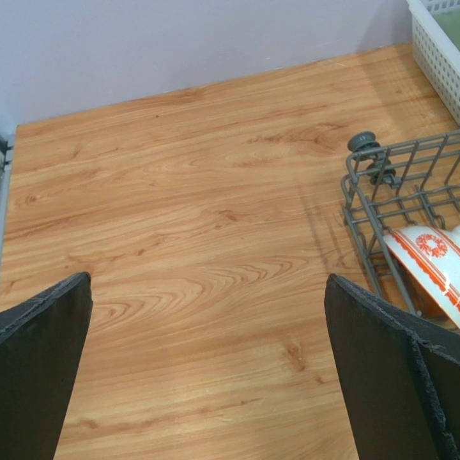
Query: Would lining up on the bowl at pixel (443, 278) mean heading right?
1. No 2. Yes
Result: 2. Yes
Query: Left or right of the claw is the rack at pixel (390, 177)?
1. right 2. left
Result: 1. right
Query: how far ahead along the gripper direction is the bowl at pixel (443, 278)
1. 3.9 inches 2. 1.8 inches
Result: 1. 3.9 inches
